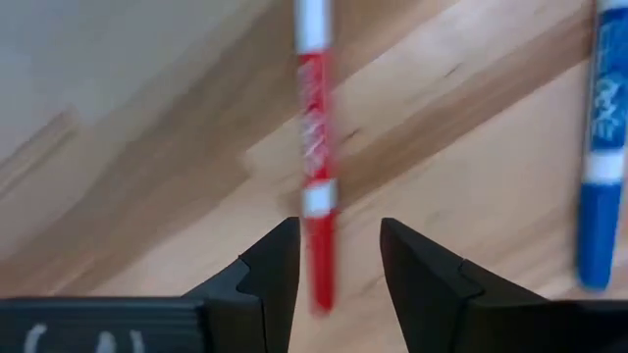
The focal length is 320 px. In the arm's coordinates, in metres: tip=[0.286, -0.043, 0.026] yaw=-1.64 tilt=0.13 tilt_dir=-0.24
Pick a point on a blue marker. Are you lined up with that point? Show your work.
Blue marker: at (602, 177)
Spot straight below the gripper: (338, 209)
Gap right in the image ≈ 0.101 m
Gap up in the image ≈ 0.016 m
Image right, in the arm's axes = (cos(yaw), sin(yaw)) = (cos(-1.64), sin(-1.64)) = (-0.069, -0.998)
Image up, in the arm's axes = (-sin(yaw), cos(yaw)) = (0.998, -0.069)
Move = gap right × image right + gap up × image up = 0.101 × (-0.069, -0.998) + 0.016 × (0.998, -0.069) = (0.009, -0.102) m
New position = tip + move = (0.286, -0.043) + (0.009, -0.102) = (0.295, -0.145) m
Distance to move = √(0.009² + (-0.102)²) = 0.102 m
Lined up (within 0.02 m)? 0.102 ≥ 0.02, so no
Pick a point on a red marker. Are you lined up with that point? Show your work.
Red marker: at (312, 20)
Spot straight below the gripper: (338, 209)
Gap right in the image ≈ -0.010 m
Gap up in the image ≈ 0.073 m
Image right, in the arm's axes = (cos(yaw), sin(yaw)) = (cos(-1.64), sin(-1.64)) = (-0.069, -0.998)
Image up, in the arm's axes = (-sin(yaw), cos(yaw)) = (0.998, -0.069)
Move = gap right × image right + gap up × image up = -0.010 × (-0.069, -0.998) + 0.073 × (0.998, -0.069) = (0.074, 0.005) m
New position = tip + move = (0.286, -0.043) + (0.074, 0.005) = (0.360, -0.038) m
Distance to move = √(0.074² + 0.005²) = 0.074 m
Lined up (within 0.02 m)? 0.074 ≥ 0.02, so no
